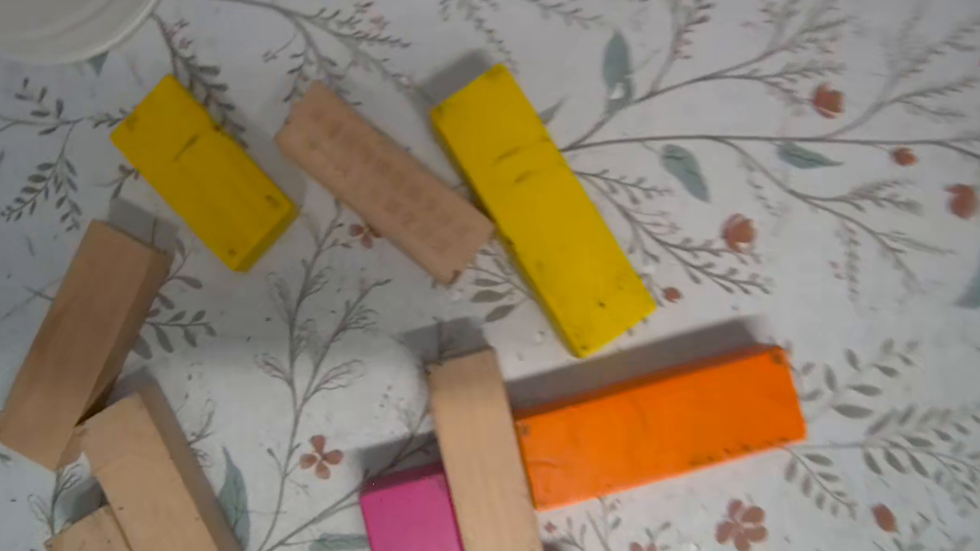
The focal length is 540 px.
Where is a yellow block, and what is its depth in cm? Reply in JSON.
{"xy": [195, 164], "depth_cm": 17.6}
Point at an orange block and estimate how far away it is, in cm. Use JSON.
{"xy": [712, 412], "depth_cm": 16.9}
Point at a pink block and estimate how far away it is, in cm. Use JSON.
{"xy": [408, 512], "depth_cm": 17.1}
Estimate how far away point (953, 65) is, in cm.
18.4
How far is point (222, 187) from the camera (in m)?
0.175
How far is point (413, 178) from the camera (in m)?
0.174
